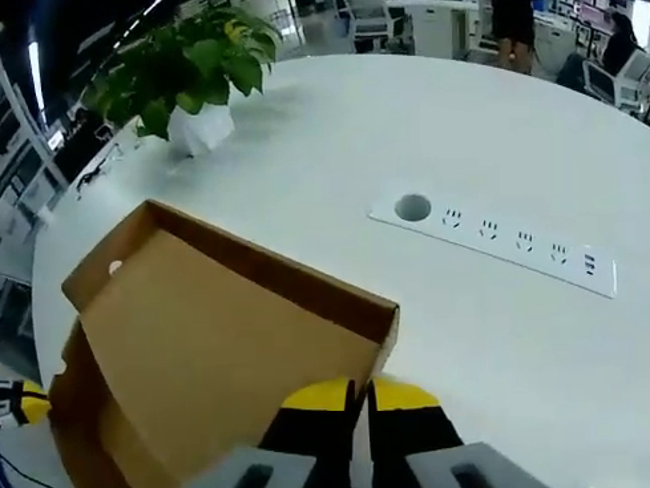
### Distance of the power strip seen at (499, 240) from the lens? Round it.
approx. 25 centimeters

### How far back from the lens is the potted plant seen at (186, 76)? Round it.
approx. 37 centimeters

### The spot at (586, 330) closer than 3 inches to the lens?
nope

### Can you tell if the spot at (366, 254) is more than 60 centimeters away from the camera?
nope

